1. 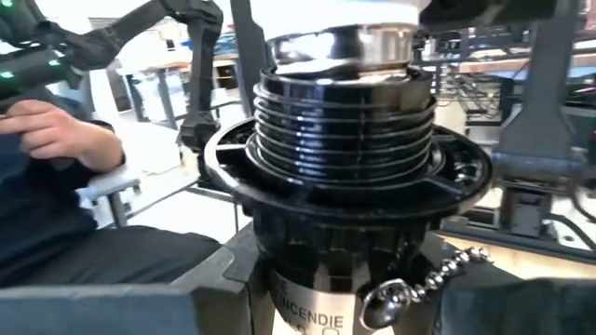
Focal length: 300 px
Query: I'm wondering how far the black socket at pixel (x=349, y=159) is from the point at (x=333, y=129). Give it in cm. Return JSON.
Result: {"value_cm": 0.7}
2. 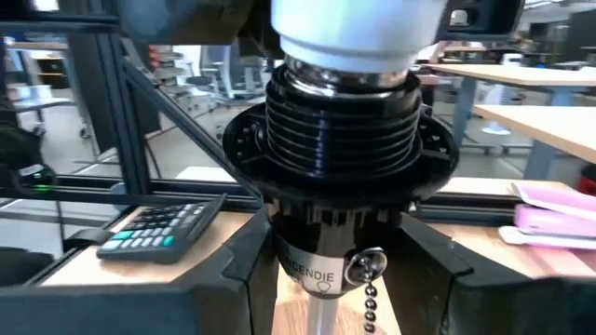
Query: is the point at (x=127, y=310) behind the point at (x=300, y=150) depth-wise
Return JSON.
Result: {"value": false}
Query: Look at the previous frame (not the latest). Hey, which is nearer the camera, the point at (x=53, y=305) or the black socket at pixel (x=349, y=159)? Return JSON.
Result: {"value": "point at (x=53, y=305)"}
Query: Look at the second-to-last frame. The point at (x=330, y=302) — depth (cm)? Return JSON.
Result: {"value_cm": 6.7}
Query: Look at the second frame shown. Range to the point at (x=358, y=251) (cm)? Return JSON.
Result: {"value_cm": 7.7}
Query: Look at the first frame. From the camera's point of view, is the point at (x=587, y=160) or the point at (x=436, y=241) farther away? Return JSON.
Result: {"value": "point at (x=587, y=160)"}
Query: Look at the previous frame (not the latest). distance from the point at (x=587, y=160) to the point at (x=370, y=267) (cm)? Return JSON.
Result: {"value_cm": 42.6}
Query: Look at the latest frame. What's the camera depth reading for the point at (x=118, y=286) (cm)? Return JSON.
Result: {"value_cm": 3.5}
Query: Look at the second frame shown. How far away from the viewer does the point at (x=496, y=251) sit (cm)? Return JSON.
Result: {"value_cm": 37.2}
